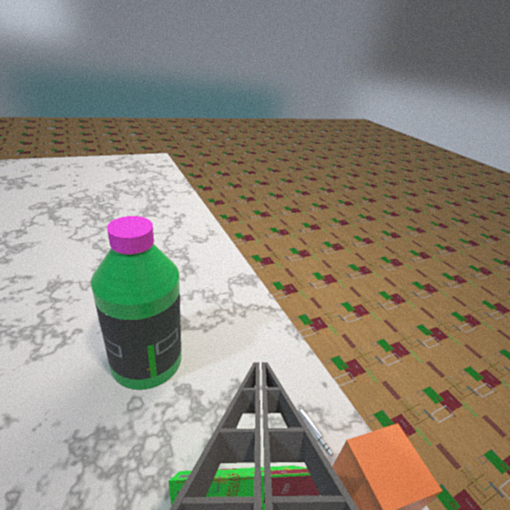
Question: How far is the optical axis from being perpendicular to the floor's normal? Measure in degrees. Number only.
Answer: 34

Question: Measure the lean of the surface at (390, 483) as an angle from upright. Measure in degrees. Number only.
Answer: 90

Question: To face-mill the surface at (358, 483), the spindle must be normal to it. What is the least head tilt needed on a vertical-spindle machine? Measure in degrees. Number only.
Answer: 90

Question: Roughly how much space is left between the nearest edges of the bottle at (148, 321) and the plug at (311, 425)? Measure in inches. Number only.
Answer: 4.5

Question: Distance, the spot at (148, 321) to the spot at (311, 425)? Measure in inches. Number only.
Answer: 6.1

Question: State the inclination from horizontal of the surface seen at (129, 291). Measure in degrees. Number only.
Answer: 56

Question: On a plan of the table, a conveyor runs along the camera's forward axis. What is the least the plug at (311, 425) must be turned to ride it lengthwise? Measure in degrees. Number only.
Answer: 36

